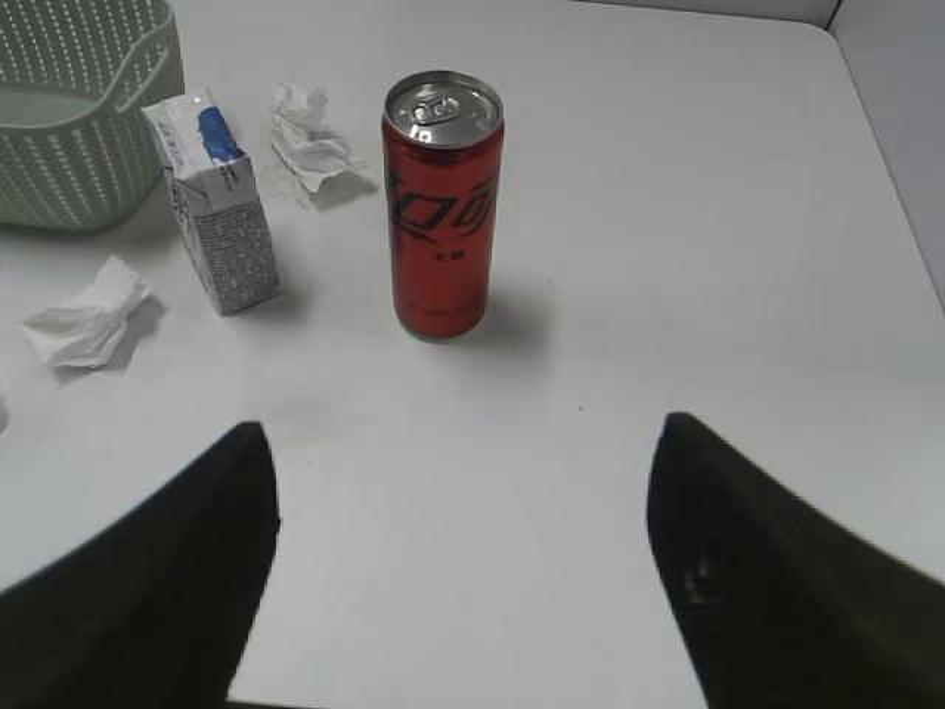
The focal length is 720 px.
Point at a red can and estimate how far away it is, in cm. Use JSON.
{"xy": [445, 124], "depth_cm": 31.2}
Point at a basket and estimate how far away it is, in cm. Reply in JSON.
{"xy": [83, 62], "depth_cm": 51.3}
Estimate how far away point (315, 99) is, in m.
0.507
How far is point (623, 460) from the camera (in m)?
0.374
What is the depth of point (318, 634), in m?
0.319
